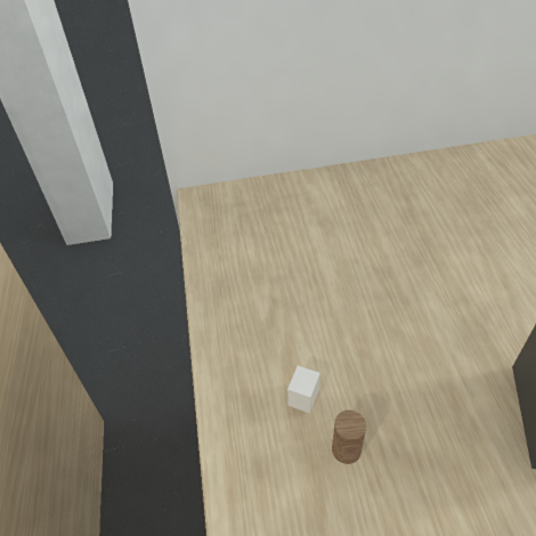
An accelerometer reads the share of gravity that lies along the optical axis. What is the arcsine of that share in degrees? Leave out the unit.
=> 48
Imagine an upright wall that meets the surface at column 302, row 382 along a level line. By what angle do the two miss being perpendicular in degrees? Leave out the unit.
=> 0
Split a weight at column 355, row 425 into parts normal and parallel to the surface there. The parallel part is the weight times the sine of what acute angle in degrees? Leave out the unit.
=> 0
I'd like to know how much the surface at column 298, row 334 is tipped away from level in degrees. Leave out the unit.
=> 0
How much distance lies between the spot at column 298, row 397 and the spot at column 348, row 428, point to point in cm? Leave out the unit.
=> 8
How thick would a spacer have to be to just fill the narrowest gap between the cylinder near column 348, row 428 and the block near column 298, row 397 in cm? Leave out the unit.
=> 4
